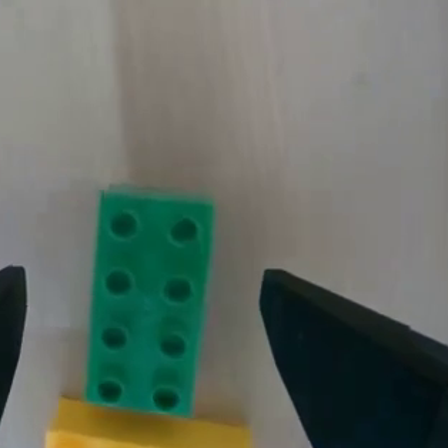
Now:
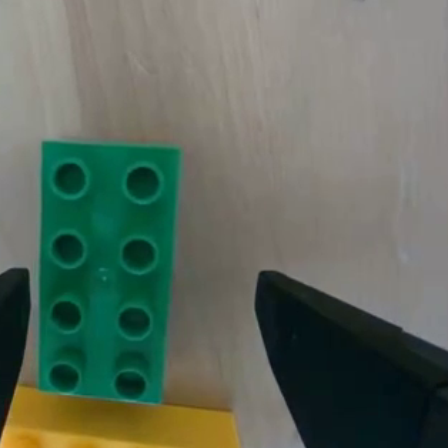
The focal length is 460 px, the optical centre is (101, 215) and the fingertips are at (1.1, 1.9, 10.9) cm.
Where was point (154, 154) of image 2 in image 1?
[194, 209]
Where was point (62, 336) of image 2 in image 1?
[108, 354]
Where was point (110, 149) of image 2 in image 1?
[159, 203]
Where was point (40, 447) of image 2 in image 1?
out of view
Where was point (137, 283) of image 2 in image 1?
[175, 313]
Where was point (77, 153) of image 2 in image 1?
[131, 205]
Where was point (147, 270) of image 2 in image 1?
[184, 303]
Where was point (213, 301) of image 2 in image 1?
[238, 332]
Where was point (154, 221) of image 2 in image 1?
[192, 264]
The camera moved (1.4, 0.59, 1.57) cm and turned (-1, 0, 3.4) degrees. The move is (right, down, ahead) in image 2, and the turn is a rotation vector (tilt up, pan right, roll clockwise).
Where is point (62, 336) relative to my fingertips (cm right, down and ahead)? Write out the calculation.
Same point in image 1: (108, 354)
Lens distortion: small
With the camera's turn undone = (108, 354) rotated by (1, 0, -3.4) degrees = (116, 345)
Parallax in x = 116 − 62 = 54 px
Pixels from centre = 116 − 101 = 15 px
Depth = (focal length × move right − pixels from centre × move ahead) / parallax = (460 × 1.4 − 15 × 1.57) / 54 = (644 − 23.55) / 54 = 620.45 / 54 = 11.5 cm
Right of the camera = (x − centre x) × depth / focal length = (62 − 101) × 11.5 / 460 = -1.0 cm
Down from the camera = (y − centre y) × depth / focal length = (336 − 215) × 11.5 / 460 = 3.0 cm
Offset = (right, down, depth) − fingertips = (-1.0, 3.0, 11.5) − (1.1, 1.9, 10.9) = (-2.1, 1.1, 0.6) cm
If I closed now, would that point be between the fingertips? maybe
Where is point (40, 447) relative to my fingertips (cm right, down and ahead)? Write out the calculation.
Same point in image 1: out of view, so can't triangulate
Depth by eye ≈ 11.8 cm
Right of the camera = (x − centre x) × depth / focal length = (40 − 101) × 11.8 / 460 = -1.6 cm
Down from the camera = (y − centre y) × depth / focal length = (447 − 215) × 11.8 / 460 = 6.0 cm
Offset = (right, down, depth) − fingertips = (-1.6, 6.0, 11.8) − (1.1, 1.9, 10.9) = (-2.7, 4.1, 0.9) cm
If I closed now, would that point be between the fingertips? no
